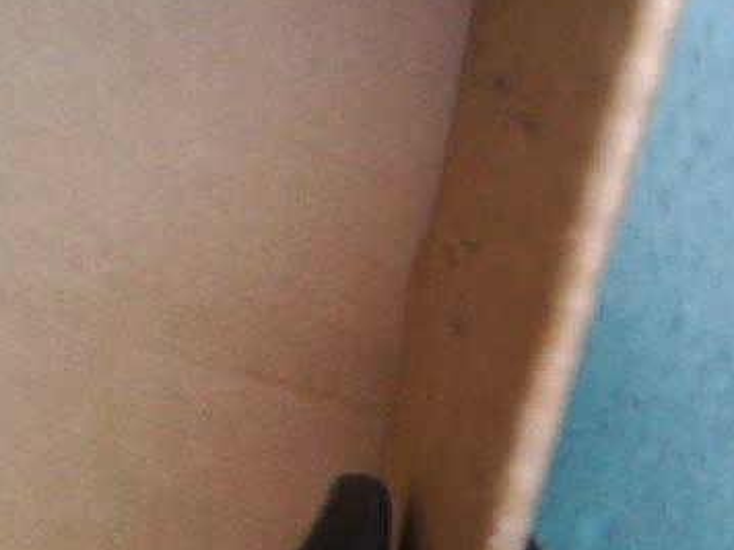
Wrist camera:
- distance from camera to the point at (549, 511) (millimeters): 219
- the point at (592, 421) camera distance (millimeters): 217
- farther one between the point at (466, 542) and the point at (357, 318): point at (357, 318)
